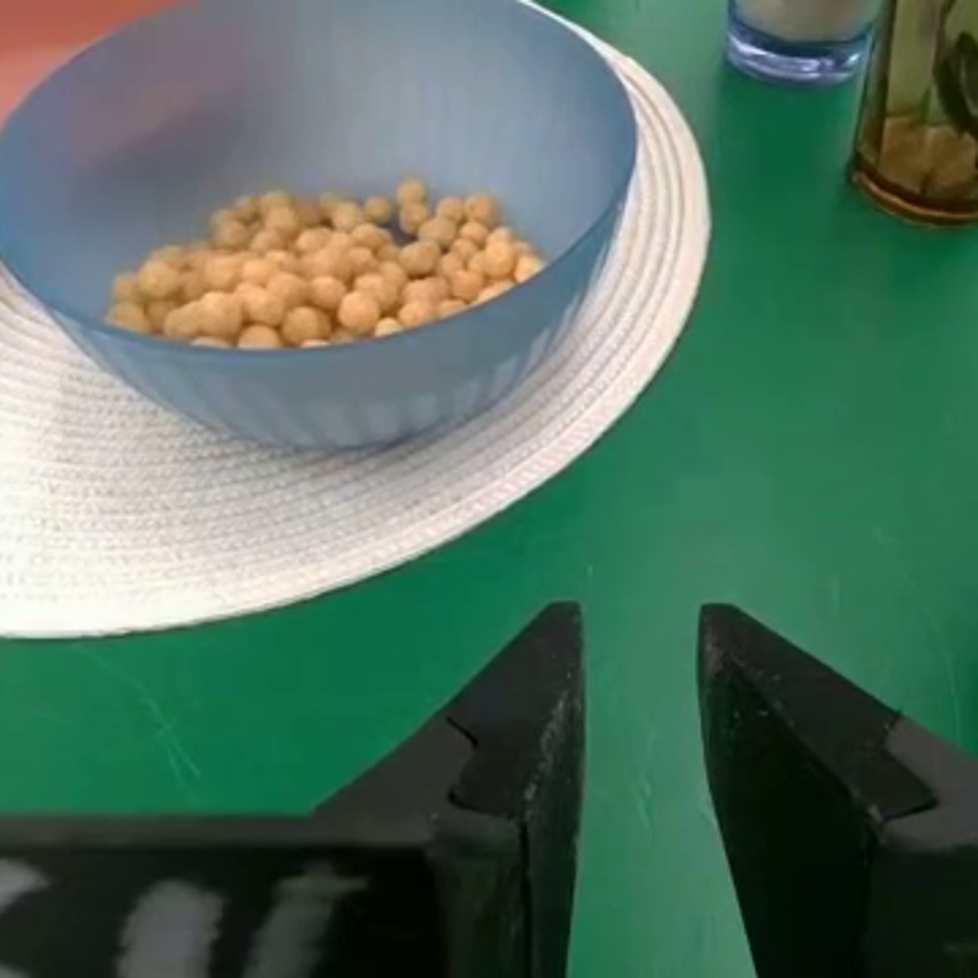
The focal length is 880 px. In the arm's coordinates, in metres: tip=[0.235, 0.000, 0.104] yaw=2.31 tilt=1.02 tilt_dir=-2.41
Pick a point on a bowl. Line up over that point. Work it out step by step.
Bowl: at (327, 96)
Where the gripper would land: (601, 874)
Gap right in the picture ≈ -0.088 m
Gap up in the picture ≈ 0.240 m
Picture right, in the arm's axes = (cos(yaw), sin(yaw)) = (cos(2.31), sin(2.31)) = (-0.674, 0.739)
Picture up, in the arm's axes = (-sin(yaw), cos(yaw)) = (-0.739, -0.674)
Move = gap right × picture right + gap up × picture up = -0.088 × (-0.674, 0.739) + 0.240 × (-0.739, -0.674) = (-0.118, -0.227) m
Goal = tip + move = (0.235, 0.000) + (-0.118, -0.227) = (0.117, -0.227) m
Length of the move = √((-0.118)² + (-0.227)²) = 0.256 m
Lined up to begin with (within 0.02 m)? 0.256 ≥ 0.02, so no
